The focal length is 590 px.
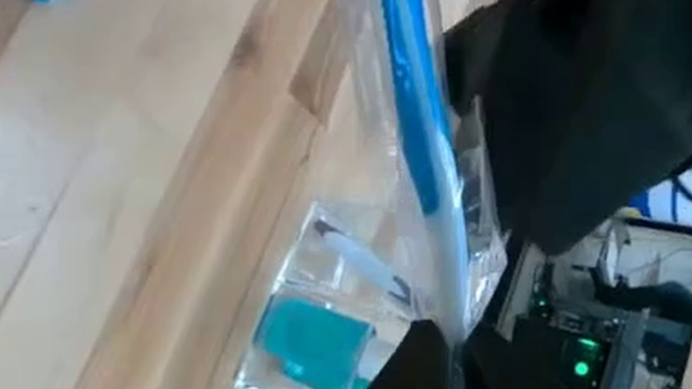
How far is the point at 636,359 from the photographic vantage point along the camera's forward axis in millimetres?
2830

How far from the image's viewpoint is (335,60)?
376mm

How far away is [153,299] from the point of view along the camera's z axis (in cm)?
29.7

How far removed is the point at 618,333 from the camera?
289.1cm

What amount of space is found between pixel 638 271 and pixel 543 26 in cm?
401.7

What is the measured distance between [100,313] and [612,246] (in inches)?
154.10

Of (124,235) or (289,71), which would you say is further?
(289,71)

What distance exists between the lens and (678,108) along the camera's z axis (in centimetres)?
11.2

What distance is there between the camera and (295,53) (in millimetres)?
349

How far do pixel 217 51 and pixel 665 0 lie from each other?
0.778 feet

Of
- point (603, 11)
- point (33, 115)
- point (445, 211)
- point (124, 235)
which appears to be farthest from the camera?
point (124, 235)

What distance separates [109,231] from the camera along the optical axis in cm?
27.6

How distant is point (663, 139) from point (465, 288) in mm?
52

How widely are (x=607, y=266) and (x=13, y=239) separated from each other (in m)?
3.851

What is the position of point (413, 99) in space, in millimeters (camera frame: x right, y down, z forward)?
(10, -14, 90)

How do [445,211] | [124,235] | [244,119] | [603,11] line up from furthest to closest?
[244,119]
[124,235]
[603,11]
[445,211]

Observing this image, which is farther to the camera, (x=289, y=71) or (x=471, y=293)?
(x=289, y=71)

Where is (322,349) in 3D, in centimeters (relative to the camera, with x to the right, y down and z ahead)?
(-1.3, 8.8, 33.1)

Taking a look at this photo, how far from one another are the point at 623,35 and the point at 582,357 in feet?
10.008

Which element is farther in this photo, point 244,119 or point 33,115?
point 244,119

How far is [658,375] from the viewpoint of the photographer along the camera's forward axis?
2.915 m

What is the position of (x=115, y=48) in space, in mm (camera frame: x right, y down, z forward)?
(-98, -62, 268)

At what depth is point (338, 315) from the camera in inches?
13.20
